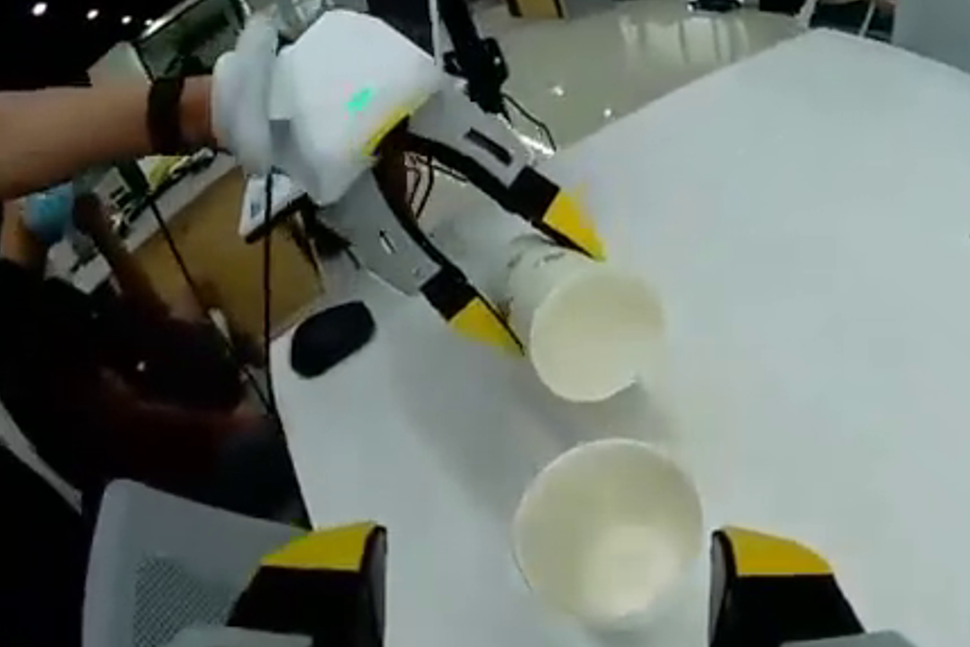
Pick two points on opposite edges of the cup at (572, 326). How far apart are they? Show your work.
True span ≈ 6.1 cm
Opposite edges: (549, 387), (598, 263)
Span in pixels = √((598 − 549)² + (387 − 263)²) = 133 px
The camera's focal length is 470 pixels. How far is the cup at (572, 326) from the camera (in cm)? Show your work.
Depth = focal length × true span / span in pixels = 470 × 6.1 / 133 = 21.6 cm
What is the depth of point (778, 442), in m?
0.271
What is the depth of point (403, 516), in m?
0.302
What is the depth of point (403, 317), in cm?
45.1
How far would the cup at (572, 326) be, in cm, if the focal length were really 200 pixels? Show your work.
Depth = focal length × true span / span in pixels = 200 × 6.1 / 133 = 9.2 cm
